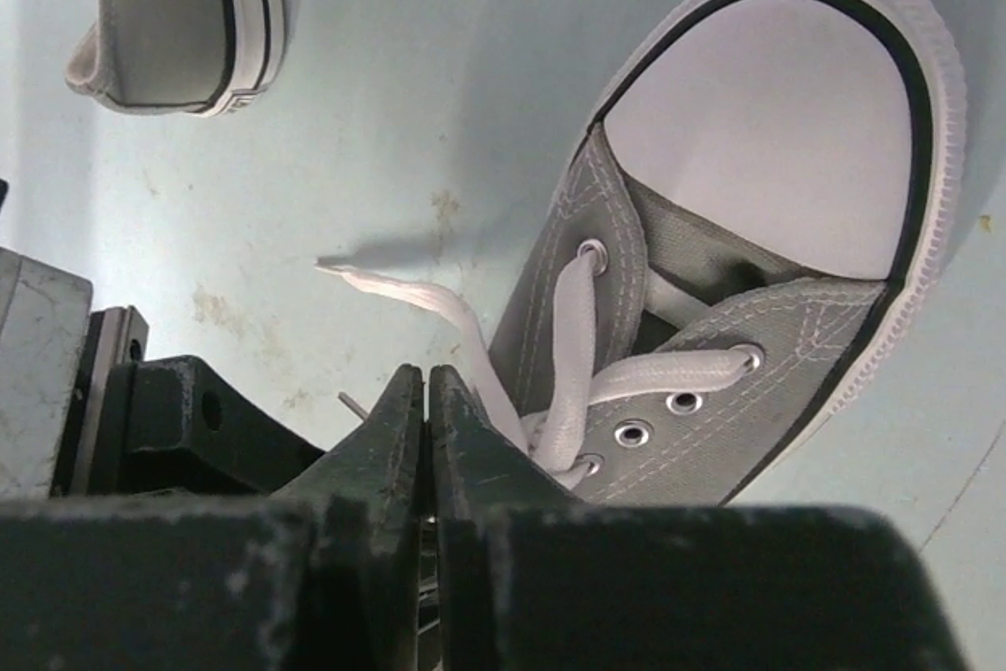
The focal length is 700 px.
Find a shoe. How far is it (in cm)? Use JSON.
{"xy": [727, 278], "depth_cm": 15.8}
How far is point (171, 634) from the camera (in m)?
0.030
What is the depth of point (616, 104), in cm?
16.9
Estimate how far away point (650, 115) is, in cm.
15.9
